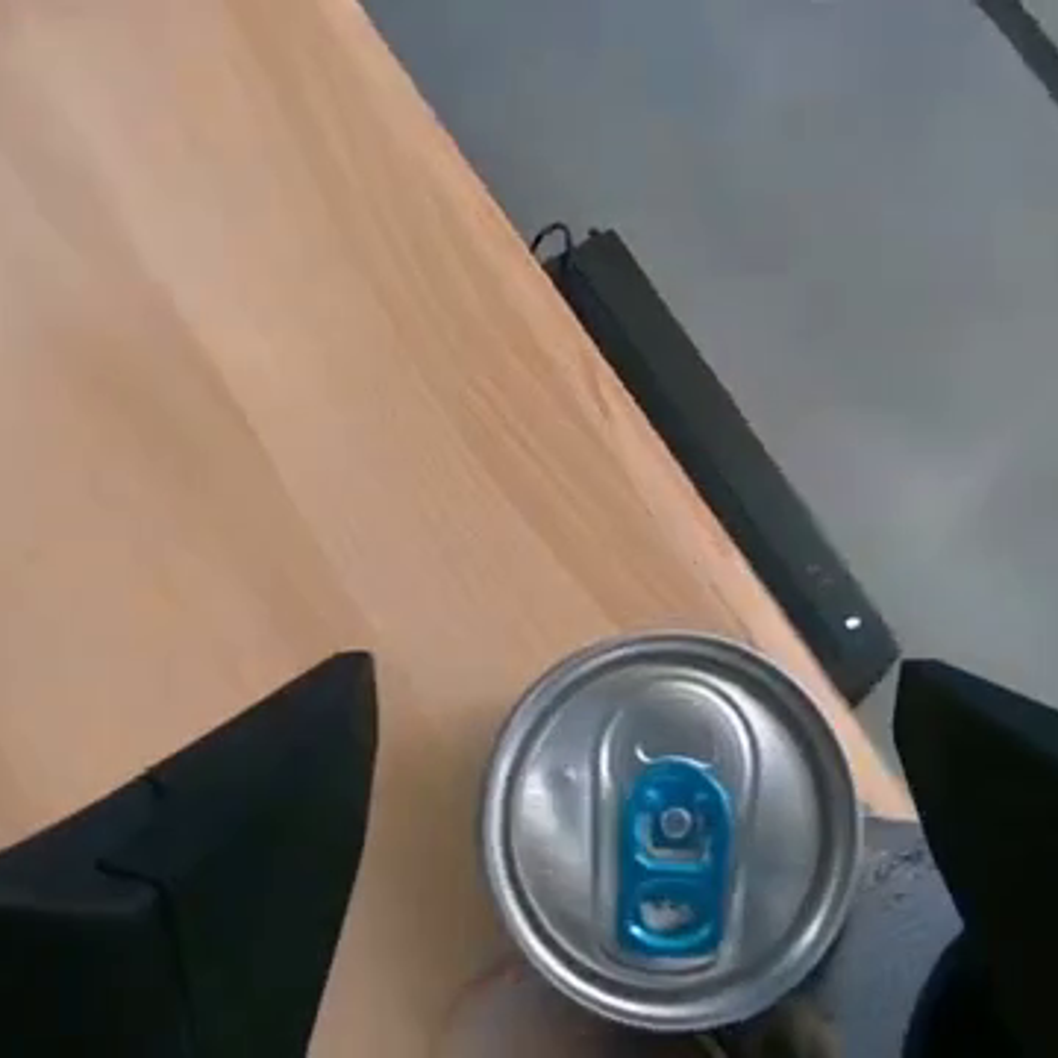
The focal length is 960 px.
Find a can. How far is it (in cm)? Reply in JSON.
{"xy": [665, 797], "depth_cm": 12.3}
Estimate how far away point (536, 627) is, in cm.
26.0
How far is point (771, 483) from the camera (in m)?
0.752
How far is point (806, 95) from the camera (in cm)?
149.1
